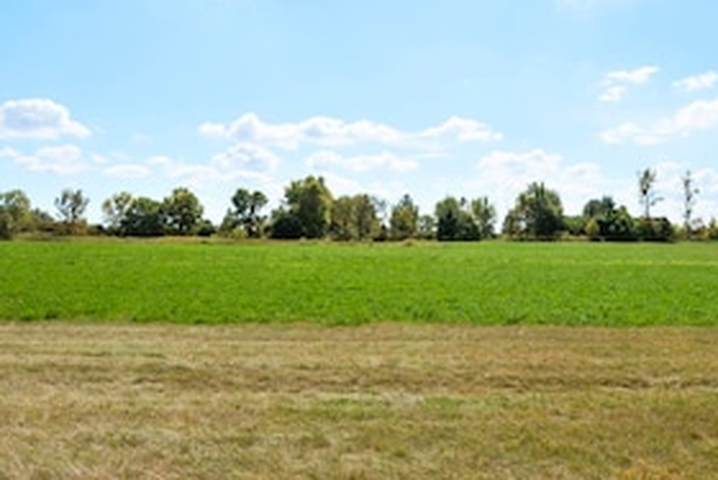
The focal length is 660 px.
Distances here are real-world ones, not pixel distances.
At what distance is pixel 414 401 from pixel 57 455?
4.78 meters

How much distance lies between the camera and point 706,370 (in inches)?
472

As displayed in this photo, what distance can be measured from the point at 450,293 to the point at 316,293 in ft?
16.7

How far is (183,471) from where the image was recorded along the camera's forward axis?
25.6 ft

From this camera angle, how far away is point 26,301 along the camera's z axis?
23589mm

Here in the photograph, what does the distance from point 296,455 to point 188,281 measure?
23.8m

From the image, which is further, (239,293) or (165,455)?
(239,293)

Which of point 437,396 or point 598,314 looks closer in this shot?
point 437,396

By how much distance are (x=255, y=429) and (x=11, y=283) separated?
23826 mm

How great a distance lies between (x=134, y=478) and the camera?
7629 mm

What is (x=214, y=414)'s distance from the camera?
1005cm

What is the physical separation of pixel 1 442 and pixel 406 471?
16.3 feet

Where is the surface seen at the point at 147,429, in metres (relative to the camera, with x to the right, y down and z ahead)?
(-2.66, 2.50, 9.36)

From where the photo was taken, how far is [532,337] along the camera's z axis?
53.7ft

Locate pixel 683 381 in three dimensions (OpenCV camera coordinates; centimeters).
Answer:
(598, 262, 1131)

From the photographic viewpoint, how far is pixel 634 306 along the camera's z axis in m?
21.4

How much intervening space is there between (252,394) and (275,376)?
1211mm

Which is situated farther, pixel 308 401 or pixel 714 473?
pixel 308 401

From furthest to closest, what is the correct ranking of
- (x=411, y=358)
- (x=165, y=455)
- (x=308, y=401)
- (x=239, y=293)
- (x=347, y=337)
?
(x=239, y=293), (x=347, y=337), (x=411, y=358), (x=308, y=401), (x=165, y=455)

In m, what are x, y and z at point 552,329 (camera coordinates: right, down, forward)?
(5.46, 2.52, 17.62)

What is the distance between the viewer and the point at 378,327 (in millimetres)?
18365

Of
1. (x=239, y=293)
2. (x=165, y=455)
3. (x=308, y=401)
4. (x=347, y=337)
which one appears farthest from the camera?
(x=239, y=293)

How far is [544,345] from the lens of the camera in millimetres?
15154
